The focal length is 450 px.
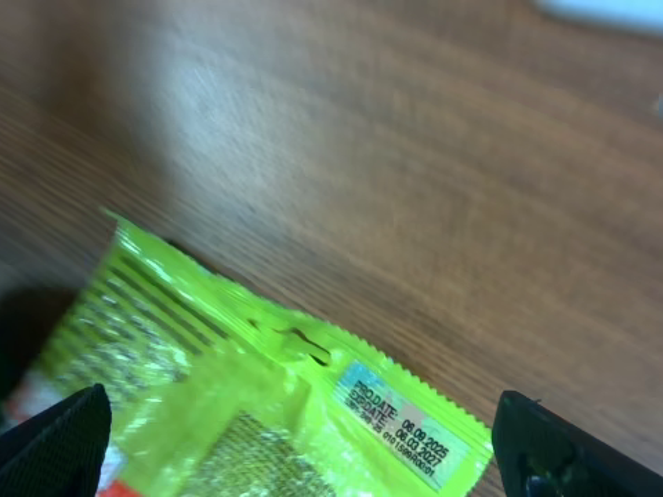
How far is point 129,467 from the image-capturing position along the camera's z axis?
134mm

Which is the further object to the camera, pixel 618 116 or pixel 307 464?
pixel 618 116

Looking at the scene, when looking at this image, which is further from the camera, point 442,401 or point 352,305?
point 352,305

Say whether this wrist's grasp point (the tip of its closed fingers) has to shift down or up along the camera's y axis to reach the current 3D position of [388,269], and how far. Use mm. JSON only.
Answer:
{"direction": "up", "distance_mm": 27}

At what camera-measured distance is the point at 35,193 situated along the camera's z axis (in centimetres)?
18.7

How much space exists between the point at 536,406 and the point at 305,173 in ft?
0.383

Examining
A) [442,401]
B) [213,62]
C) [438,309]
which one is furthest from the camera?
[213,62]

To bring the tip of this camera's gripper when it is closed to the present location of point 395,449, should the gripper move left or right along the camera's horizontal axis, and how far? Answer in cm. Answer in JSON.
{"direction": "right", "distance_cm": 2.5}

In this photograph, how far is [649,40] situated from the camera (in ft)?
0.547

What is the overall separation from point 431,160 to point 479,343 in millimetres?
68

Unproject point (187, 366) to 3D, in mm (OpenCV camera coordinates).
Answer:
(-47, 39, 144)

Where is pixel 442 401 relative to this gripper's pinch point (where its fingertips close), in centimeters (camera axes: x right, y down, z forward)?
(3.9, 1.0, 3.7)

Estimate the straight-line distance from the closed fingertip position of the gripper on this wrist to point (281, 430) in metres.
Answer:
0.052

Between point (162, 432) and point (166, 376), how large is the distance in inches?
0.68

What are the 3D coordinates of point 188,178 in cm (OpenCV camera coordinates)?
(-5.9, -2.9, 18.0)

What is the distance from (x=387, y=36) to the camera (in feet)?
0.586

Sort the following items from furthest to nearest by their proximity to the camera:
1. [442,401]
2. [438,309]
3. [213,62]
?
[213,62] > [438,309] > [442,401]

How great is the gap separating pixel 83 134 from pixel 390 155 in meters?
0.133

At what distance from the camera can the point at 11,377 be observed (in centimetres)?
16.4

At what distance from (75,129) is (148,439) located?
137 millimetres

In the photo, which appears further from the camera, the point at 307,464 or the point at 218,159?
the point at 218,159

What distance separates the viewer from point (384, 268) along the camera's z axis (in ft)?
0.542

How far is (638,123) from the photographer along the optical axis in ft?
0.534

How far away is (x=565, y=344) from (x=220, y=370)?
4.53 inches

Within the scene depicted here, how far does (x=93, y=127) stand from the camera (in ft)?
0.618

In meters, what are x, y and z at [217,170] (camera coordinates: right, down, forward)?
(-0.046, -0.032, 0.179)

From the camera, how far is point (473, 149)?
168 millimetres
